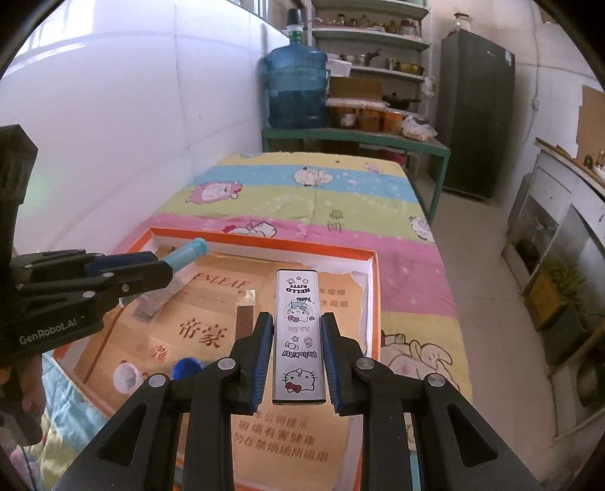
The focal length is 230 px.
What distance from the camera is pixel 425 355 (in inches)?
6.84

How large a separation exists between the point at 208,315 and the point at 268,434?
122 mm

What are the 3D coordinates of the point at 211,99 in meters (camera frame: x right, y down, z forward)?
(-0.240, -0.437, 0.500)

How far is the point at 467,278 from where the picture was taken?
92.7cm

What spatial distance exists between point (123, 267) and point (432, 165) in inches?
90.82

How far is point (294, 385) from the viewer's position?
99 millimetres

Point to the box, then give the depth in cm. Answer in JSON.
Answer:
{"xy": [264, 241], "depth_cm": 25.4}

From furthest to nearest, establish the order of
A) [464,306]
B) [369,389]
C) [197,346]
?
1. [464,306]
2. [197,346]
3. [369,389]

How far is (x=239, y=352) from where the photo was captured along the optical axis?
86 mm

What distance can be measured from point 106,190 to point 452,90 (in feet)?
6.812

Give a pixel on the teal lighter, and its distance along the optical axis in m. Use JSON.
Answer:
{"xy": [188, 250], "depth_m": 0.158}

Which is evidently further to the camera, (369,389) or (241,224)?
(241,224)

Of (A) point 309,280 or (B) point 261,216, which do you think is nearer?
(A) point 309,280

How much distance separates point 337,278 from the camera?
0.799ft

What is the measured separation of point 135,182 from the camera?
339mm

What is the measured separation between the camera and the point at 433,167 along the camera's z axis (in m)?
1.776

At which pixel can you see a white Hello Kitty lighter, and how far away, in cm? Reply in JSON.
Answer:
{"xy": [299, 335], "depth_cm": 11.4}

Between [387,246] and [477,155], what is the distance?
190.6cm

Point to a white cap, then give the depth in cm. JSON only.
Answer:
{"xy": [126, 377], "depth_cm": 14.7}

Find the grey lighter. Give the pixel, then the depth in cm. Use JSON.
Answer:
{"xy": [244, 318], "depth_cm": 18.5}

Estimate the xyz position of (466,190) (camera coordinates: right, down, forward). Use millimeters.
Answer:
(1458, -596, 1577)

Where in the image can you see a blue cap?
(187, 368)

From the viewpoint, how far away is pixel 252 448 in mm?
122
